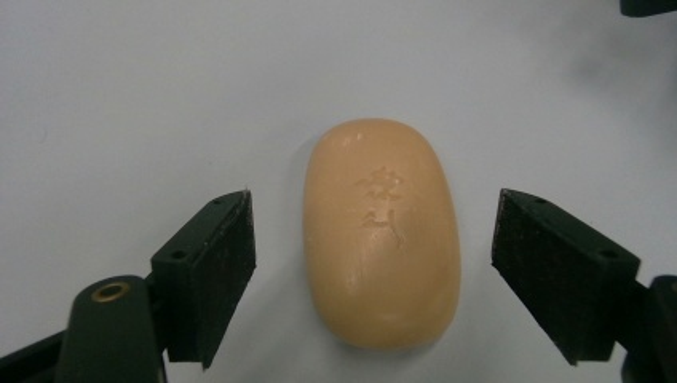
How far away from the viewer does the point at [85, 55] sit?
About 19cm from the camera.
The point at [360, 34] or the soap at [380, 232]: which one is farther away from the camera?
The point at [360, 34] is the farther one.
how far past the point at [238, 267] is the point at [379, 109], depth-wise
Estimated 9cm.
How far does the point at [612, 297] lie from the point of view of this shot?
The camera is 6cm from the point at [612, 297].
